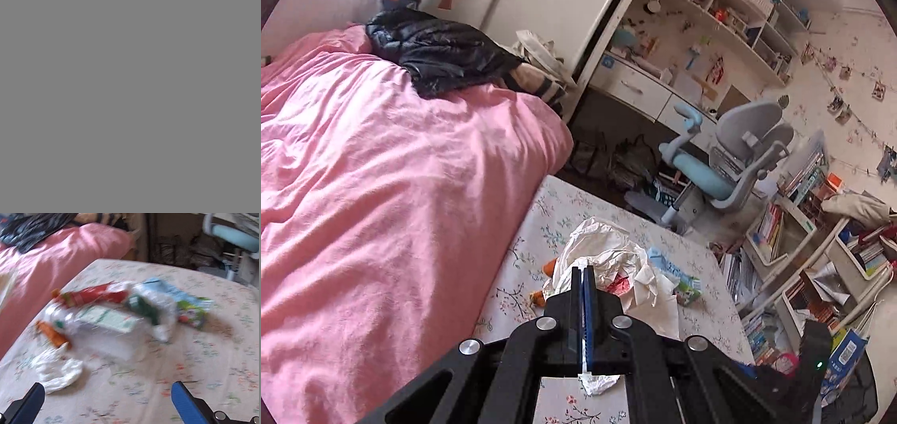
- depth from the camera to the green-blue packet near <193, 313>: 23.2 cm.
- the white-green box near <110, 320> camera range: 18.7 cm.
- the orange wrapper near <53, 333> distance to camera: 22.1 cm.
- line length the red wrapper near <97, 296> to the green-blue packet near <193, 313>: 14.8 cm.
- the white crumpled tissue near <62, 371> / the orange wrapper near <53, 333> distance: 6.4 cm.
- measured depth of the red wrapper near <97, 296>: 21.3 cm.
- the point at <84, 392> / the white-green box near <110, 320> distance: 9.6 cm.
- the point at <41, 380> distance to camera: 17.9 cm.
